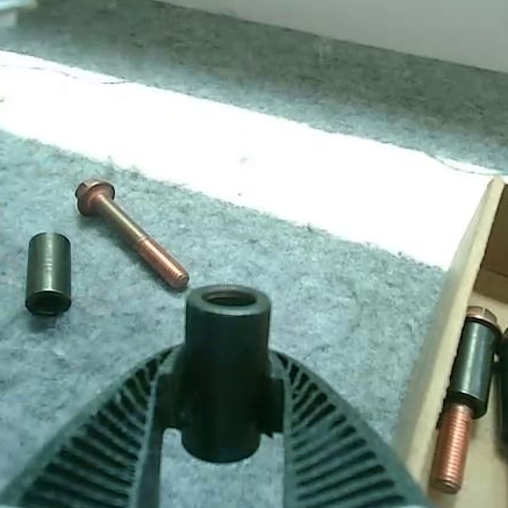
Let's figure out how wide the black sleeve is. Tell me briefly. That'd be about 1.9cm.
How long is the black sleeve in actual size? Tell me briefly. I'd put the black sleeve at 4.1cm.
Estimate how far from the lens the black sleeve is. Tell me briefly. It's about 11.5cm away.
